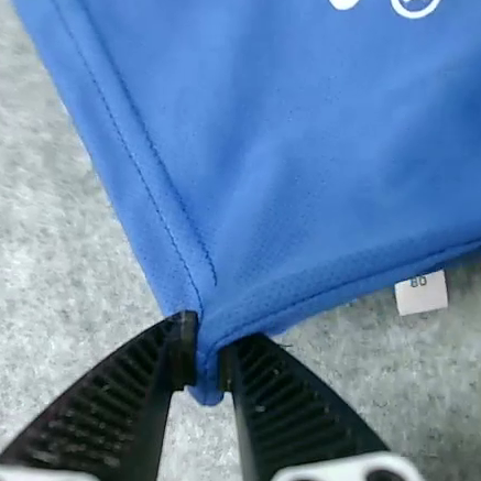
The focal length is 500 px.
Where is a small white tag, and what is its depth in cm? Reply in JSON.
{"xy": [421, 293], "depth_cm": 14.0}
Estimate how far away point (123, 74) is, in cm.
13.8
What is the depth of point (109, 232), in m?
0.155
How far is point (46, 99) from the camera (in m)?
0.152
